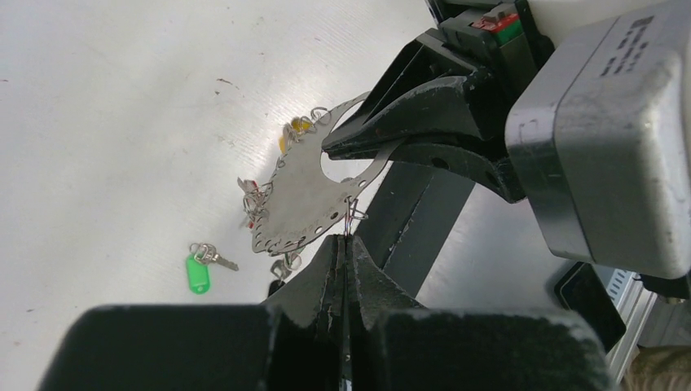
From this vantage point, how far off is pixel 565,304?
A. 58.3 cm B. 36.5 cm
A
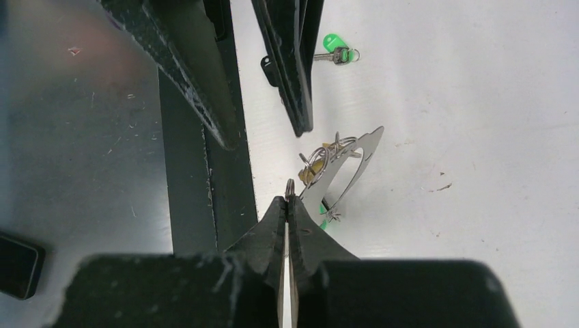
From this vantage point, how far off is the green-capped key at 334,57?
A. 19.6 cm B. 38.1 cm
B
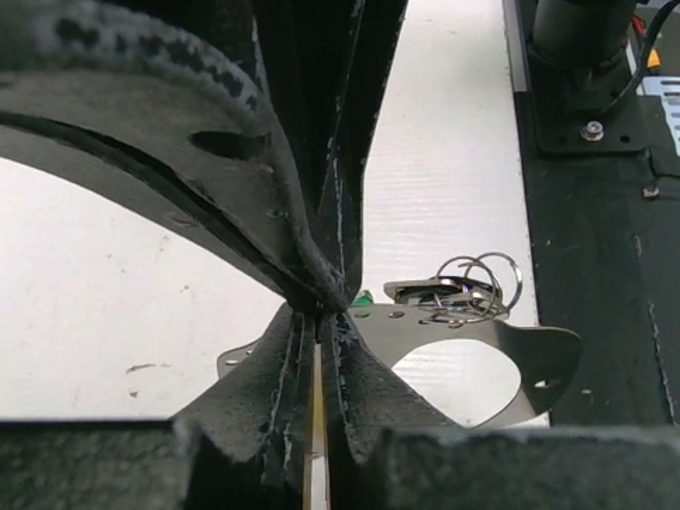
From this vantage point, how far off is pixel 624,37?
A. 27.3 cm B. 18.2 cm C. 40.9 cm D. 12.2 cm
C
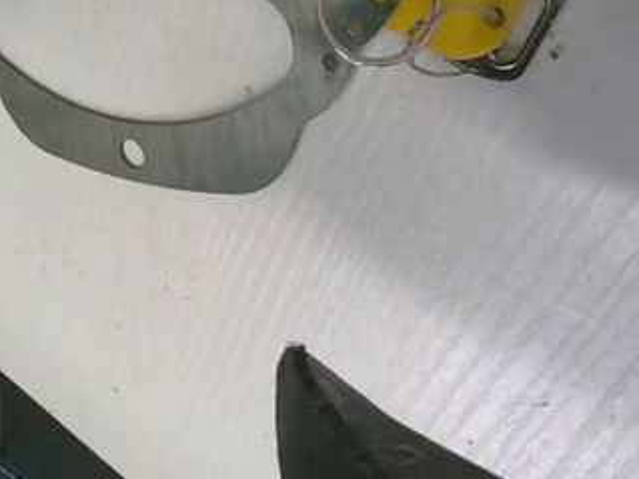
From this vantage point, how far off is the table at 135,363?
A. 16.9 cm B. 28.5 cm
B
